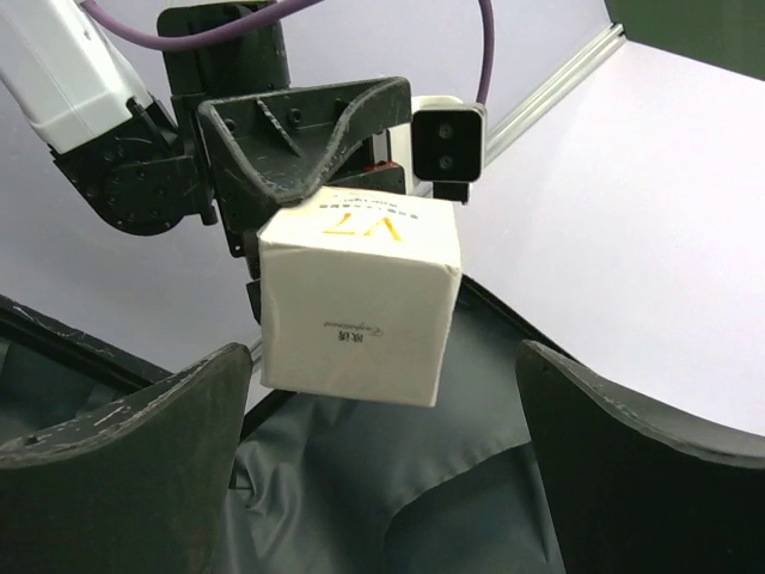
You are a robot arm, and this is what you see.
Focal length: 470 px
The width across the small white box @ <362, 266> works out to 0.055 m.
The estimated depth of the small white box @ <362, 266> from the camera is 0.128 m.
